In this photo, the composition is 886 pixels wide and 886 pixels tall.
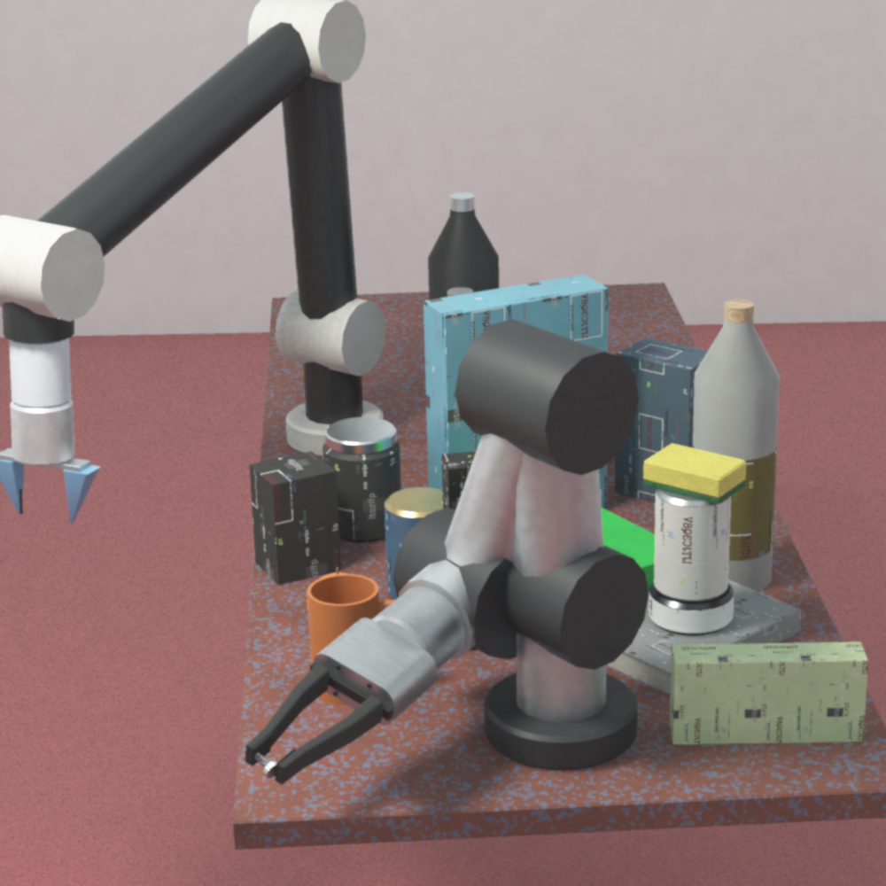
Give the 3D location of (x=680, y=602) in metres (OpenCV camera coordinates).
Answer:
(0.236, 0.158, 2.062)

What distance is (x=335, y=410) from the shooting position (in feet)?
8.489

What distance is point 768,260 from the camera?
16.382 feet

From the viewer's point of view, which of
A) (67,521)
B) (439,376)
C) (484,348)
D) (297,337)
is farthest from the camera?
(67,521)

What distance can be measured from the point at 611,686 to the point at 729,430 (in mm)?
331

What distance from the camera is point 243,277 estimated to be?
16.485ft

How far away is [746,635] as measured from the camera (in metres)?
2.067

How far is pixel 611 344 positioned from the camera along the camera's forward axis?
2951mm

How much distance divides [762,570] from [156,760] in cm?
132.2

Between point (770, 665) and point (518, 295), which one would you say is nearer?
point (770, 665)

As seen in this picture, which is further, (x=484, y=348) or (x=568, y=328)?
(x=568, y=328)

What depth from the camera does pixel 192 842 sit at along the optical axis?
2999 mm

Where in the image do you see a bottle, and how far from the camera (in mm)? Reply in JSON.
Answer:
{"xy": [742, 433], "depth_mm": 2138}

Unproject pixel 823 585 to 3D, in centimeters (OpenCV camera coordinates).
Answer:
(68.3, 25.5, 372.3)

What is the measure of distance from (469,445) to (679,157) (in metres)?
2.732

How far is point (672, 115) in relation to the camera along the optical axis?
486.2cm

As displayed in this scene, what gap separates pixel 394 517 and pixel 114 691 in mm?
1387

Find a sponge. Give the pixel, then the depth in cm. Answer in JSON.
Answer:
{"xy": [695, 473], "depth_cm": 201.4}

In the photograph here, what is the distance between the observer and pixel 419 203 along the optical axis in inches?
194.86
